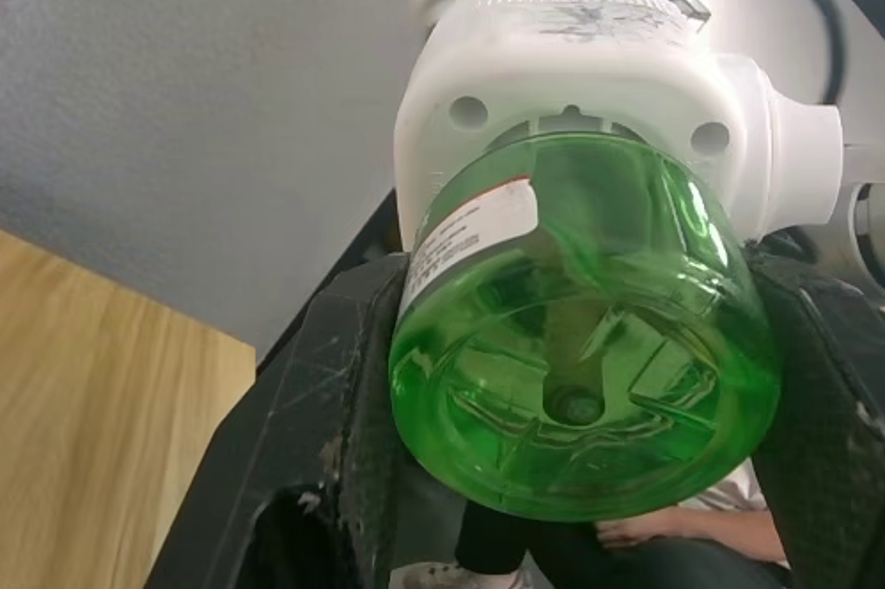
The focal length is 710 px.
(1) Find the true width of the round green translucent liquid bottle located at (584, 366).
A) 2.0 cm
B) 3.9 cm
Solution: B)
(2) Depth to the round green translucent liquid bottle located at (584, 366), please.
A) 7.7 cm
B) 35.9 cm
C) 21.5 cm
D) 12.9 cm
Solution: A)
